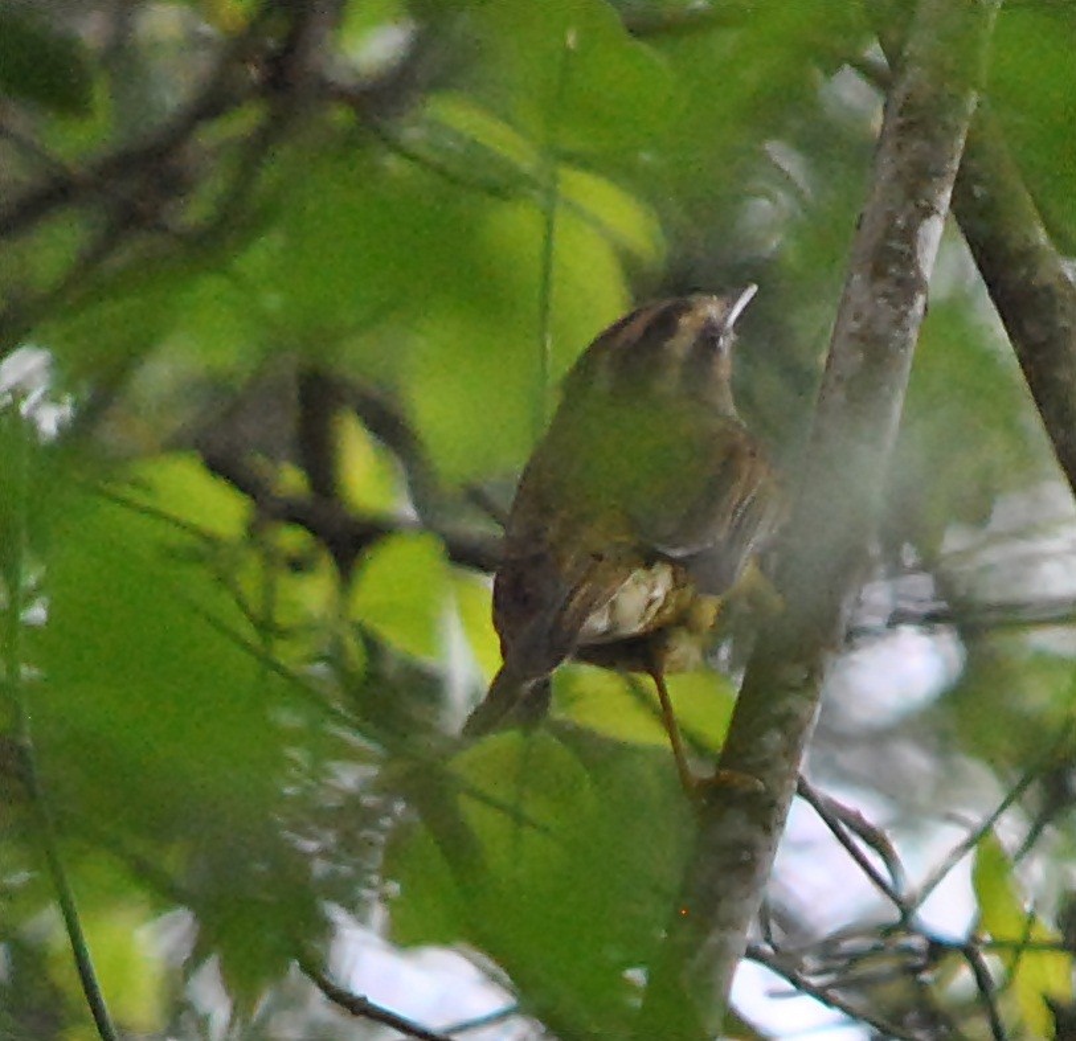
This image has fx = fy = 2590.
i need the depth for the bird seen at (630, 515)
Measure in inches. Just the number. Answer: 22.6
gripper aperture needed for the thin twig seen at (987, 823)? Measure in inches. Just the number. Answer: 0.1
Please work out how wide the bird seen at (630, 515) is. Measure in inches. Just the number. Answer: 2.2
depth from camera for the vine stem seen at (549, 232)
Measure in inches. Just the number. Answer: 23.8
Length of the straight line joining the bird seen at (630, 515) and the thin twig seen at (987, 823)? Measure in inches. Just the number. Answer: 4.1
